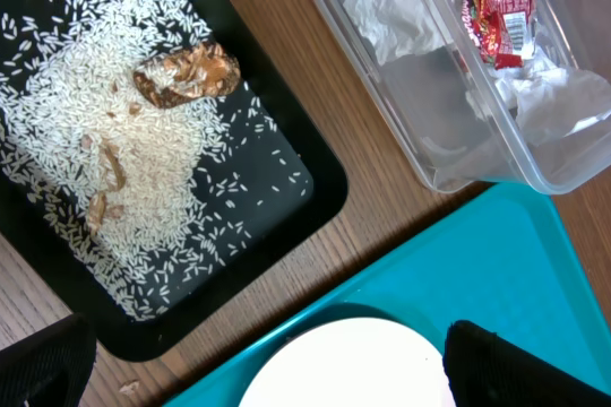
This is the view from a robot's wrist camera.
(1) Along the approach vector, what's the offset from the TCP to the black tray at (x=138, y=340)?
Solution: The black tray at (x=138, y=340): 10.6cm.
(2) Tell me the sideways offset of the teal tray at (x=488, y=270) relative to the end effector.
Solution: About 18.9cm right.
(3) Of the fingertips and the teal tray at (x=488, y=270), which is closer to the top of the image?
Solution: The teal tray at (x=488, y=270) is closer to the top edge than the fingertips.
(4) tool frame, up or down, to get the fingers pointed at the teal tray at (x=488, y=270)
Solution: It's down in the gripper's frame.
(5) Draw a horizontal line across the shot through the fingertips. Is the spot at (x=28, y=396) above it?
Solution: No.
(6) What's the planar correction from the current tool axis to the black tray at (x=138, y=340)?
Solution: You'd move 8.8cm left and 11.4cm down.
